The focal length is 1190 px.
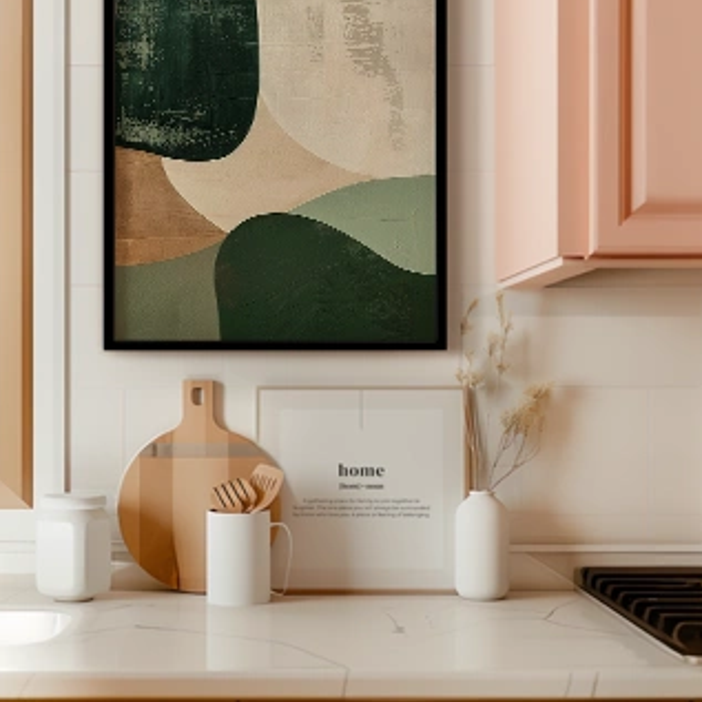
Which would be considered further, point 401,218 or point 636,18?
point 401,218

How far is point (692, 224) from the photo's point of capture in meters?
1.56

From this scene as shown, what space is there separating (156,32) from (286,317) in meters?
0.51

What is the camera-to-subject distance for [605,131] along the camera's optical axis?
1.55 metres

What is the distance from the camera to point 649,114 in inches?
61.4

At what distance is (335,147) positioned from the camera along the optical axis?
193 cm

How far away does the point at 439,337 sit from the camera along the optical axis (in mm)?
1941

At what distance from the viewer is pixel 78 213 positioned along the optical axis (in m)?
1.93

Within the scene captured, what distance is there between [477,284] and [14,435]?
0.80m

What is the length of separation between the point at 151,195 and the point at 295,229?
239mm

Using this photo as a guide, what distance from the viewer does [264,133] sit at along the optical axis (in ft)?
6.33

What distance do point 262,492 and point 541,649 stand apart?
57cm

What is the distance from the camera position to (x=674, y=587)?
69.7 inches

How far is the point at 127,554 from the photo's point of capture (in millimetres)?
1905

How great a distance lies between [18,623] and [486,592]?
27.8 inches

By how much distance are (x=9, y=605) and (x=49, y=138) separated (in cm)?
75

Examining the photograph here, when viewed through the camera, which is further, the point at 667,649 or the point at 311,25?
the point at 311,25

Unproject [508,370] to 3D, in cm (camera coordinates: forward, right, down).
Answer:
(197, 26, 3)

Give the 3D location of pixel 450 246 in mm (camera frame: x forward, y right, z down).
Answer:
(1963, 162, -170)

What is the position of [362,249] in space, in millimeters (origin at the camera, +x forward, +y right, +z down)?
(1933, 17, -164)

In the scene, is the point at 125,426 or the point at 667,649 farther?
the point at 125,426
